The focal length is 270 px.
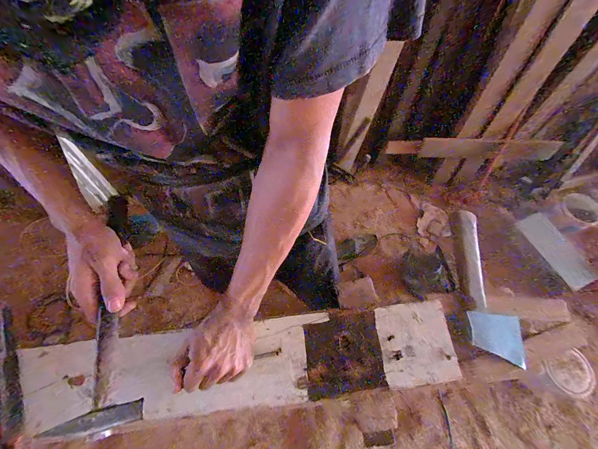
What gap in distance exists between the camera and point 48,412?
37.4cm

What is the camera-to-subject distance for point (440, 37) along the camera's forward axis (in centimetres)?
29.7

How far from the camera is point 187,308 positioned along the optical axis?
36.8cm

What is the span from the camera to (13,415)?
36.7cm

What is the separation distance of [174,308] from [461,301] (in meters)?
0.444

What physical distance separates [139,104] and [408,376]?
46.7cm

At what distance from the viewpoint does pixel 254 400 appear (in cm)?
37.9

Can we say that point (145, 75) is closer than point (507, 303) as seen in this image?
Yes

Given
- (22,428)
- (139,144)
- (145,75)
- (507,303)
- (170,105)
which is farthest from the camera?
(507,303)

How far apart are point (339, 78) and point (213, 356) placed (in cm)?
33.8

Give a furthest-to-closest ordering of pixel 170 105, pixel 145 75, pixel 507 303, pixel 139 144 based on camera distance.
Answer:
1. pixel 507 303
2. pixel 139 144
3. pixel 170 105
4. pixel 145 75

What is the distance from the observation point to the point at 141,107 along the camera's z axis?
0.739 ft

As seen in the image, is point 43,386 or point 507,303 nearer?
point 43,386

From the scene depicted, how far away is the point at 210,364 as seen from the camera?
33.6 centimetres

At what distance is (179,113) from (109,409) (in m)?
0.309

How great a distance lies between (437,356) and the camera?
41.0cm

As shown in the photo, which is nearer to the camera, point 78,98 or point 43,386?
point 78,98

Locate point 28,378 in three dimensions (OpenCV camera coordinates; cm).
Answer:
(-38.3, 21.8, 38.4)

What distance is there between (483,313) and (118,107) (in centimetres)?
56.3

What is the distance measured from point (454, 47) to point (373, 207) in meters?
0.237

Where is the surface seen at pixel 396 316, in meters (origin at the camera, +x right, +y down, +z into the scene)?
(0.154, 0.146, 0.429)

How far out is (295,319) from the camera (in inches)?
16.59

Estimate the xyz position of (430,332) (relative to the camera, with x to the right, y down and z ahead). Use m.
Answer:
(0.206, 0.169, 0.425)
